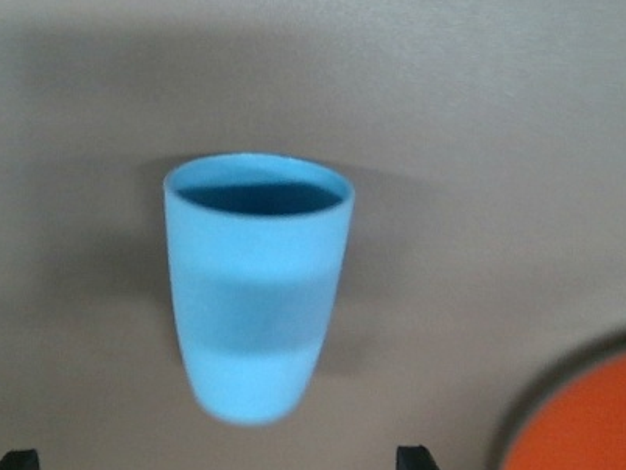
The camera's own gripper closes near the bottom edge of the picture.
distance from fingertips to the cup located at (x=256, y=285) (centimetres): 8
